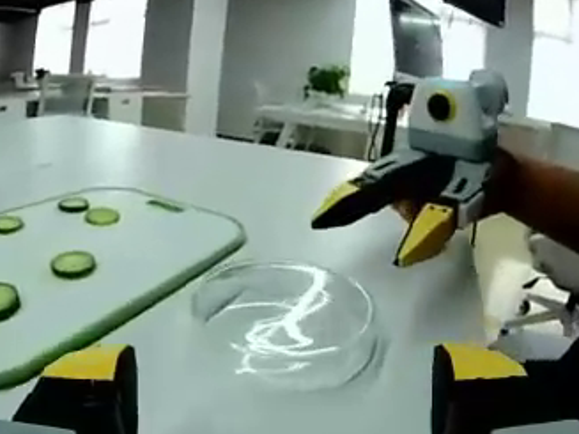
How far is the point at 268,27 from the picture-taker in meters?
4.841

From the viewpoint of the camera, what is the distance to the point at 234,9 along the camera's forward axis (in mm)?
4935

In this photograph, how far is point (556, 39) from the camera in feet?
11.269

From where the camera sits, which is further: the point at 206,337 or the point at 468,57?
the point at 468,57

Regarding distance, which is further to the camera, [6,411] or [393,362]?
[393,362]

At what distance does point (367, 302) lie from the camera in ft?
0.813

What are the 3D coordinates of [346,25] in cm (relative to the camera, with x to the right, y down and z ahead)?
(77.2, -251.9, 448.4)

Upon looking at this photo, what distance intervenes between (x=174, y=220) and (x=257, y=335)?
0.172 m

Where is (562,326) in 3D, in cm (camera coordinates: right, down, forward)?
(117.6, 52.4, 126.7)

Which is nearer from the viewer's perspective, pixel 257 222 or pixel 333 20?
pixel 257 222

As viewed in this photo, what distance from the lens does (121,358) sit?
9.7 centimetres

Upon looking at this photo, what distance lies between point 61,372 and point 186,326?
4.91 inches

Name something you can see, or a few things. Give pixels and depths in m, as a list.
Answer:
- round lidded petri dish (284,321): 0.218 m

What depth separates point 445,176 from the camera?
310 millimetres

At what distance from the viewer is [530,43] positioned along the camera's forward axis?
11.915 feet

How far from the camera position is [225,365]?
0.176 meters

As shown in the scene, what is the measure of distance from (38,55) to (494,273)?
7.181m

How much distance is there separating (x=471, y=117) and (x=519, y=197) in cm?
11.1
